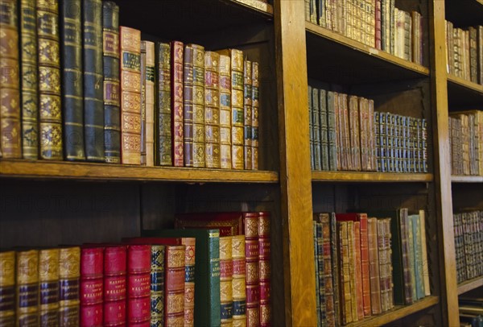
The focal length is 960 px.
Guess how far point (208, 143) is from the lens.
About 1.87 meters.

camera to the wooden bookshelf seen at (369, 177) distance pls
About 2.28 meters.

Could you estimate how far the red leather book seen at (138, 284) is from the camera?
About 1.73 meters.

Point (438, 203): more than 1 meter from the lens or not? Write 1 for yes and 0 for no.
1

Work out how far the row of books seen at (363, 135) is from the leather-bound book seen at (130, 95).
About 0.79 meters.

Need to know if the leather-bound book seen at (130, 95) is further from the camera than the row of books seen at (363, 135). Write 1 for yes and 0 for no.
0

